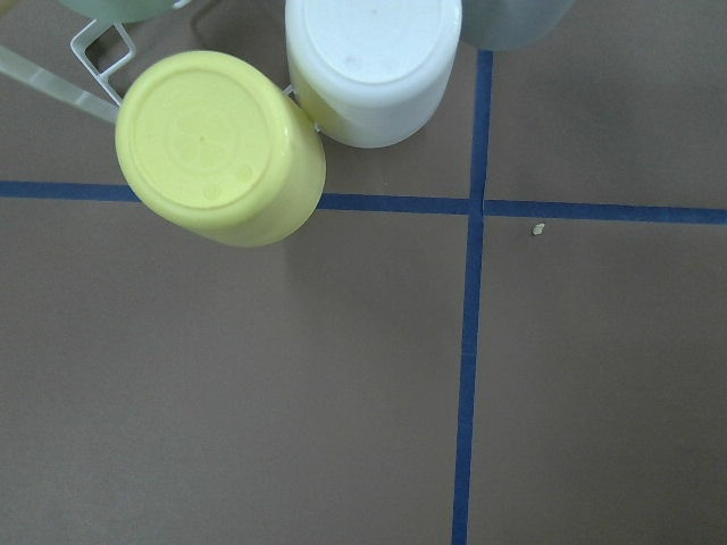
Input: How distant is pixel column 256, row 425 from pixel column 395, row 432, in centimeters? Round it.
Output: About 9 cm, straight-line.
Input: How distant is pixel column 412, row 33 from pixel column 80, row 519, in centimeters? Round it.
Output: About 35 cm, straight-line.
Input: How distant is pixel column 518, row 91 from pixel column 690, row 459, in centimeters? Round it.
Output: About 26 cm, straight-line.
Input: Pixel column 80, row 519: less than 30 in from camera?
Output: Yes
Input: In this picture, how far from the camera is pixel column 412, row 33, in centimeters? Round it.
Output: It's about 17 cm away.
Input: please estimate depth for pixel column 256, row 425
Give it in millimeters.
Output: Roughly 336 mm.
